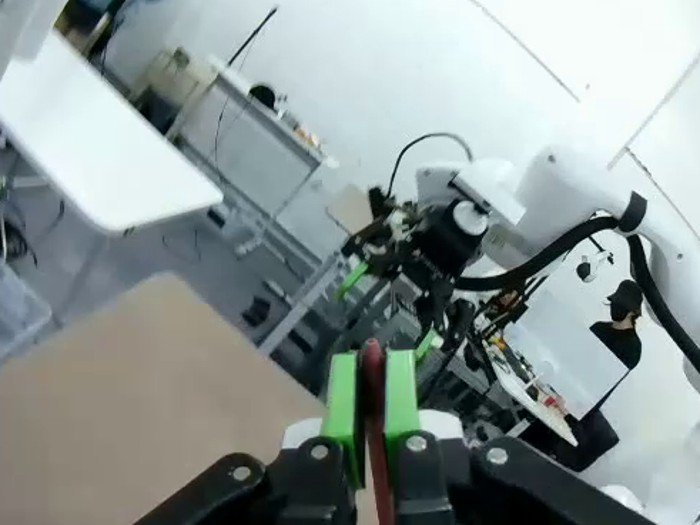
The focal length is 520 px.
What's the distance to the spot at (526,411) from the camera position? It's roughly 2.52 meters from the lens.
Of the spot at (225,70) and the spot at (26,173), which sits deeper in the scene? The spot at (225,70) is farther.
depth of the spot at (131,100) Approximately 3.80 meters.
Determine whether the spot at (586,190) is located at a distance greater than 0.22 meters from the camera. yes
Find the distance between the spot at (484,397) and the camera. 2.72 meters or so.
